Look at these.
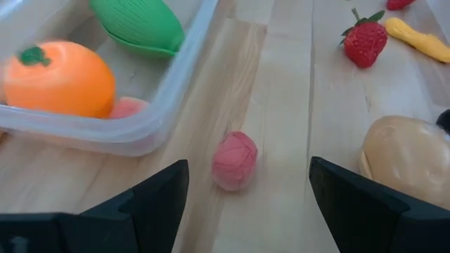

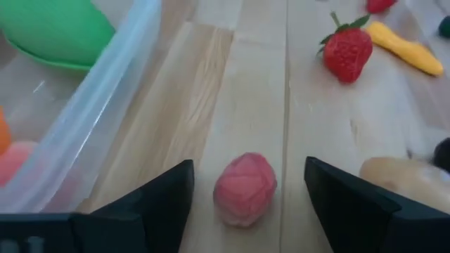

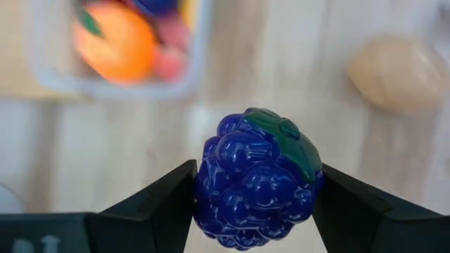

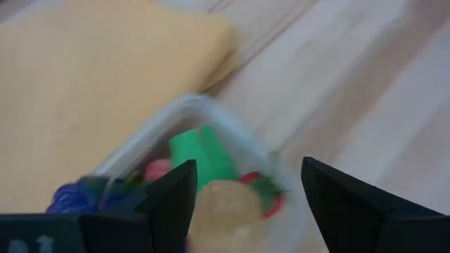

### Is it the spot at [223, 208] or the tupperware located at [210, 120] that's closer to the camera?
The spot at [223, 208]

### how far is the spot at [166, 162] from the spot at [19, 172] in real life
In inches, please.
4.8 in

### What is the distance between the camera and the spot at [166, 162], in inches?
6.8 in

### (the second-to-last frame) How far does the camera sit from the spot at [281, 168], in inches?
3.1 in

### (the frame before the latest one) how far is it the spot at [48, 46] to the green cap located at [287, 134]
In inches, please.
8.3 in

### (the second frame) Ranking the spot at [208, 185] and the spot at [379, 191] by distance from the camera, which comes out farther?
The spot at [208, 185]

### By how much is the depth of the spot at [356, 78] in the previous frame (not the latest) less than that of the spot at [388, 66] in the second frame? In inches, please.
1.2 in

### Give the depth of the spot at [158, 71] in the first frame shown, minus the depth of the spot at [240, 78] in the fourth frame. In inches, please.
-1.3 in

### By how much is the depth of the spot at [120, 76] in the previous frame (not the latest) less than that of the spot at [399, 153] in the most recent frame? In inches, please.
1.7 in

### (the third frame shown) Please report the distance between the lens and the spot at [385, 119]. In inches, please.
6.6 in

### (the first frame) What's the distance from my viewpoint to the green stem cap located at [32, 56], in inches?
4.7 in

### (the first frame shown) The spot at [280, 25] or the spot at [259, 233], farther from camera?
The spot at [280, 25]

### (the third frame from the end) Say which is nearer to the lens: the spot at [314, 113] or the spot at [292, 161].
The spot at [292, 161]

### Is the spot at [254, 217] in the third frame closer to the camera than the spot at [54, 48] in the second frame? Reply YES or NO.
YES

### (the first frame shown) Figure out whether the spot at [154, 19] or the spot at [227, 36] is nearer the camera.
The spot at [154, 19]

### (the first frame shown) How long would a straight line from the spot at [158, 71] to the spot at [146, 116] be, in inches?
4.0 in

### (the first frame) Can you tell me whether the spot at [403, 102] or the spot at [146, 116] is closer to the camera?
The spot at [146, 116]

